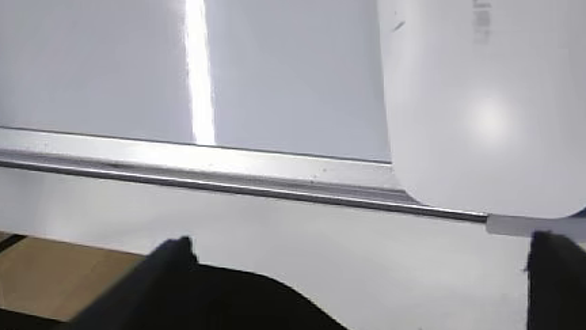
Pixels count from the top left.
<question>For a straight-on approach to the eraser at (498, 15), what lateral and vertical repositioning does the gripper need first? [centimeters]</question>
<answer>right by 4.0; up by 2.9</answer>
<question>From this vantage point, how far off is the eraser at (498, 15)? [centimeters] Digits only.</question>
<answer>18.1</answer>
